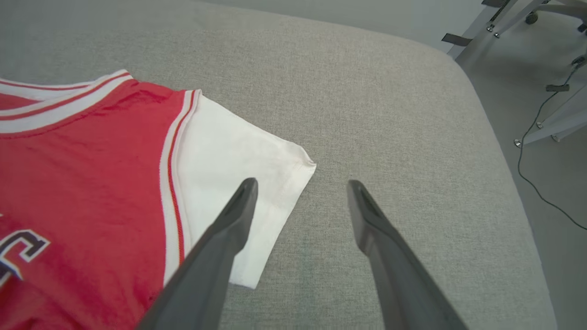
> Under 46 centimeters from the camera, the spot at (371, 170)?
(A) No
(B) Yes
B
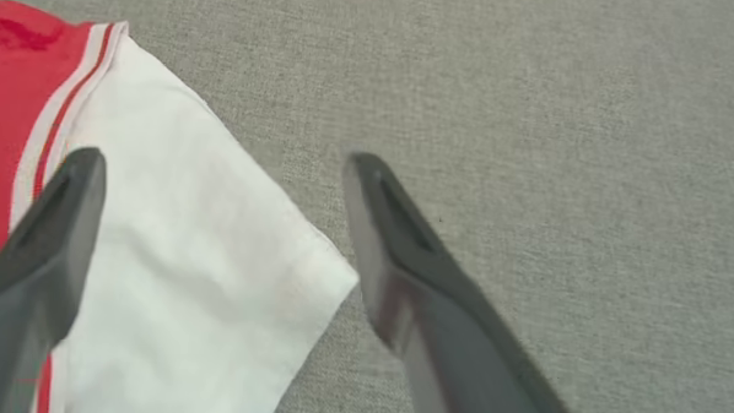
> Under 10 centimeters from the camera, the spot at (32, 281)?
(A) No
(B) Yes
B
